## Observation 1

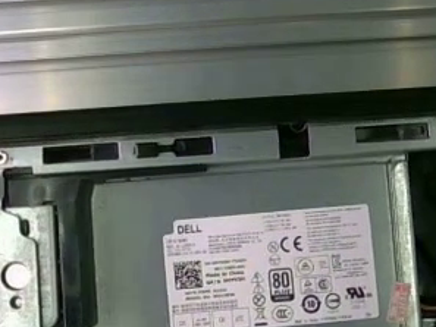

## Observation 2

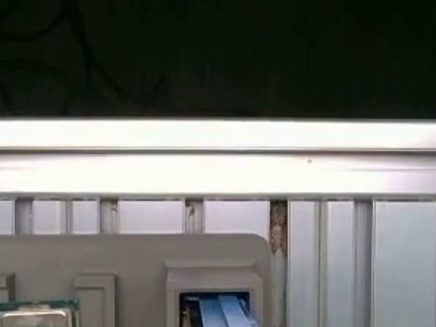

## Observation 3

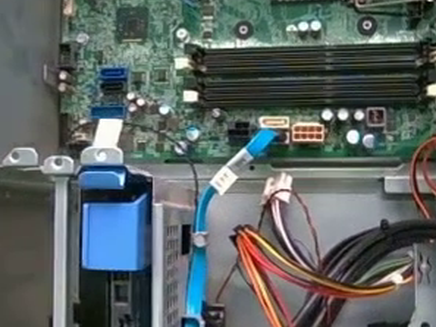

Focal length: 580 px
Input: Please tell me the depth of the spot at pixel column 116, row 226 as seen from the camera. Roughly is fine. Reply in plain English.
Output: The spot at pixel column 116, row 226 appears at a camera distance of 222 mm.
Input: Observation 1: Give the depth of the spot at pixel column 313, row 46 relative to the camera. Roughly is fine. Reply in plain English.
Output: The distance between the lens and the spot at pixel column 313, row 46 is 389 mm.
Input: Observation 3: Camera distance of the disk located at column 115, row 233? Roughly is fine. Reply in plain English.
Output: The distance between the lens and the disk located at column 115, row 233 is 222 mm.
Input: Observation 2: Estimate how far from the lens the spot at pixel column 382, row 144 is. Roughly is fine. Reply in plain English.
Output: Along the camera's viewing axis, the spot at pixel column 382, row 144 is 275 mm out.
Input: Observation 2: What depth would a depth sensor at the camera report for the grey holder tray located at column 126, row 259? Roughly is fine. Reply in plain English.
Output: Measured from the camera, the grey holder tray located at column 126, row 259 is 262 mm away.
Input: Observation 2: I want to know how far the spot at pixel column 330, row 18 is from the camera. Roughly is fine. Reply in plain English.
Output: The estimated depth of the spot at pixel column 330, row 18 from the camera is 1112 mm.
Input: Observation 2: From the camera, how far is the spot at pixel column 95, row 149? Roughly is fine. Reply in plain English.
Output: The camera sees the spot at pixel column 95, row 149 at a depth of 270 mm.
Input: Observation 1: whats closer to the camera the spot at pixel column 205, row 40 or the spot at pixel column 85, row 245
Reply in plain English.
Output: Comparing the spot at pixel column 205, row 40 and the spot at pixel column 85, row 245, the smaller distance from the camera belongs to the spot at pixel column 85, row 245.
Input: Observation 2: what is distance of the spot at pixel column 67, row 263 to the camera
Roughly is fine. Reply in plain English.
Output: Relative to the camera, the spot at pixel column 67, row 263 sits at a depth of 259 mm.
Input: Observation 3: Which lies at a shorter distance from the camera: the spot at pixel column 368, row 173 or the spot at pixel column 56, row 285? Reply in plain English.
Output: Checking the spot at pixel column 368, row 173 against the spot at pixel column 56, row 285, the one with less depth is the spot at pixel column 56, row 285.
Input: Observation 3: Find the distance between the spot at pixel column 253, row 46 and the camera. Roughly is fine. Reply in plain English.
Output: The spot at pixel column 253, row 46 has a depth from the camera of 364 mm.
